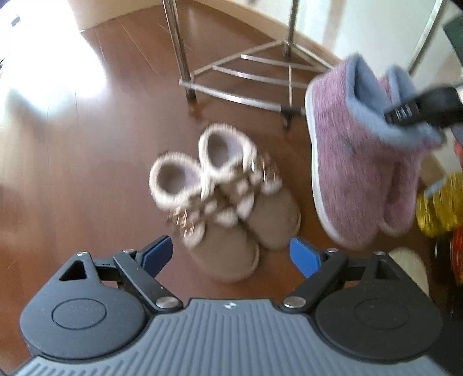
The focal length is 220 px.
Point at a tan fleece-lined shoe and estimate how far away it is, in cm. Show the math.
Location: (217, 242)
Endpoints: (161, 156), (243, 278)
Size in the image = √((243 - 161)² + (278 - 156)²) = 147 px
True size ≈ 24.9 cm
Distance = focal length × true size / size in the image = 220 × 24.9 / 147 = 37.3 cm
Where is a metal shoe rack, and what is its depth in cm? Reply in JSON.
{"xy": [319, 65], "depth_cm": 51.8}
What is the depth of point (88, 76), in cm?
59.7
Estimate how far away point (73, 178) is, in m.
0.42
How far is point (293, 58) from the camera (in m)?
0.56
